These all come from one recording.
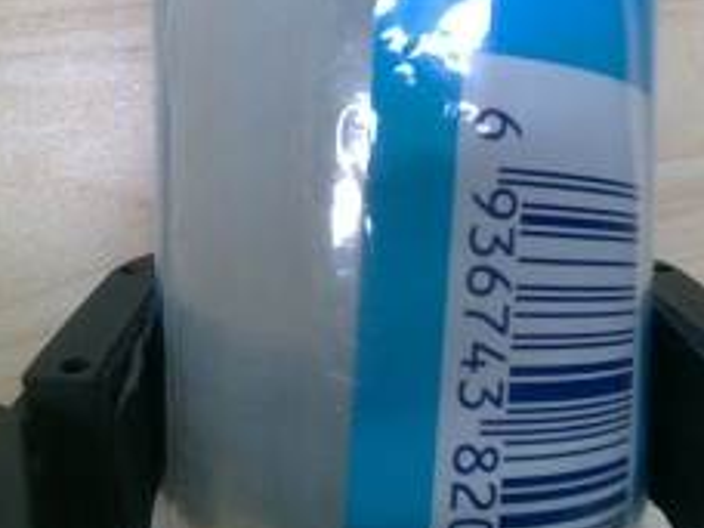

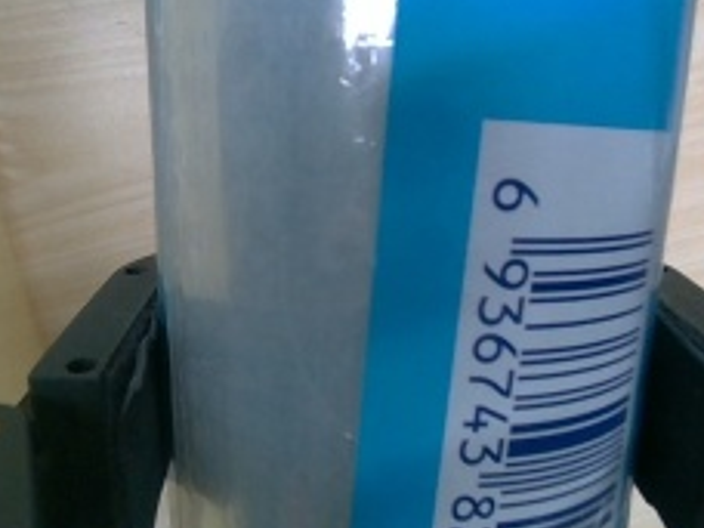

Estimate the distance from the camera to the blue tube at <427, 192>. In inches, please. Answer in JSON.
{"estimate_in": 2.4}
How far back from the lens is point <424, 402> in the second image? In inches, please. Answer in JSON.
{"estimate_in": 2.5}
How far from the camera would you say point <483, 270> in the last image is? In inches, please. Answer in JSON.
{"estimate_in": 2.4}
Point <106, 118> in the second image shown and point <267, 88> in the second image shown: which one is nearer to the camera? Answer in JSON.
{"estimate": "point <267, 88> in the second image shown"}
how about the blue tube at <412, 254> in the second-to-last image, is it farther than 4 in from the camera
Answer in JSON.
{"estimate": false}
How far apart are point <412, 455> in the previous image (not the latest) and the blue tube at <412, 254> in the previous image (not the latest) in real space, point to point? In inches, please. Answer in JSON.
{"estimate_in": 0.8}
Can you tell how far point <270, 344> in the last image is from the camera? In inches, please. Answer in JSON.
{"estimate_in": 2.6}
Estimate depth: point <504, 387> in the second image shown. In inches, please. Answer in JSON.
{"estimate_in": 2.6}
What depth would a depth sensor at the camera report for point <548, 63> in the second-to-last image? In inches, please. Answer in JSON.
{"estimate_in": 2.4}
